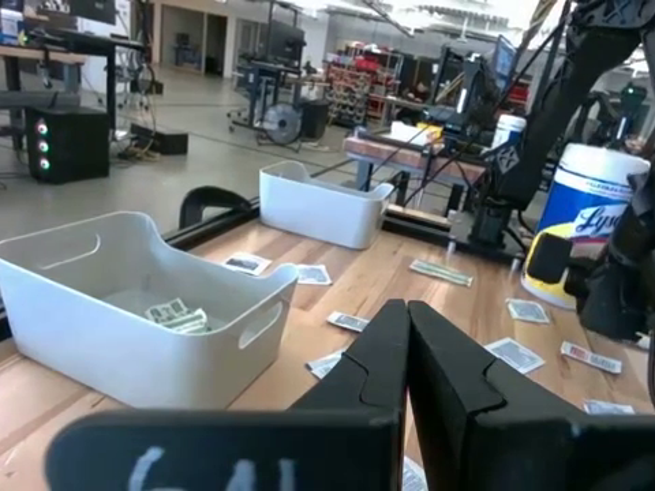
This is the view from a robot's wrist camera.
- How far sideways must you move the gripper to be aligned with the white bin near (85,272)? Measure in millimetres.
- Just about 265 millimetres to the left.
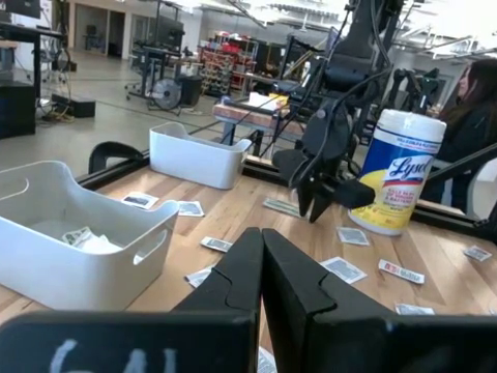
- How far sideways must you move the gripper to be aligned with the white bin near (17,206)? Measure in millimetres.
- Just about 265 millimetres to the left.
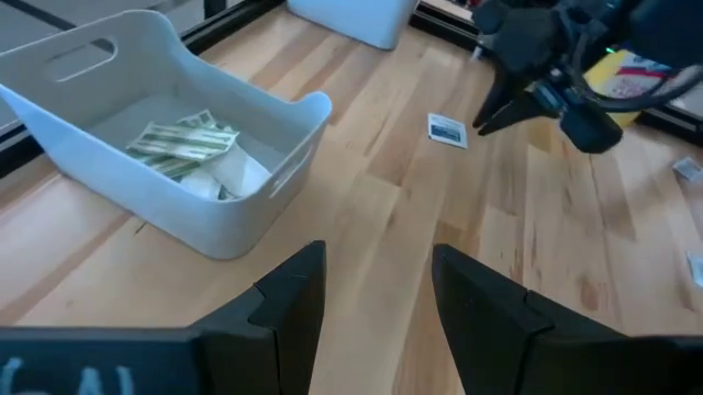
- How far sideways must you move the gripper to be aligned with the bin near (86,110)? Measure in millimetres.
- Just about 234 millimetres to the left.
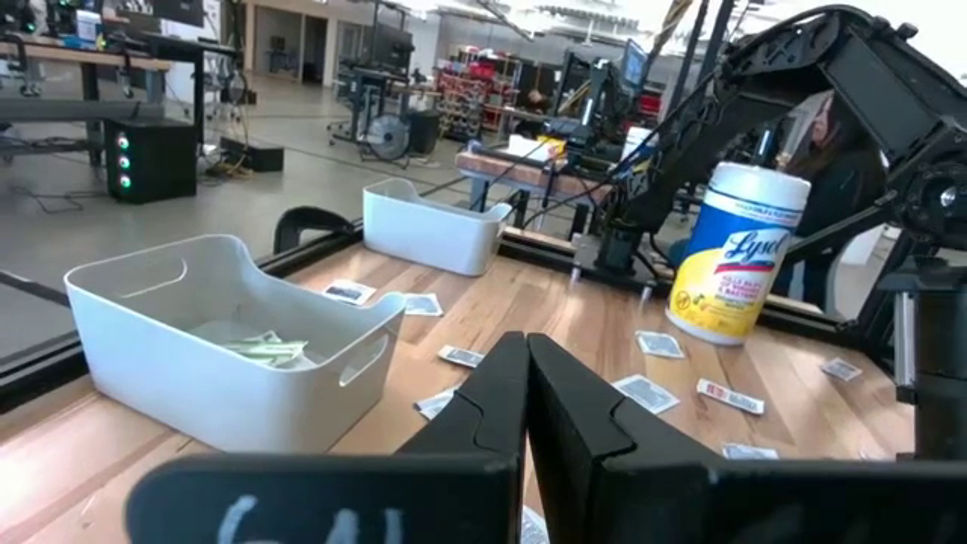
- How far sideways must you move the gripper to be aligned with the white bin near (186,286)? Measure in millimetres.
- Just about 258 millimetres to the left.
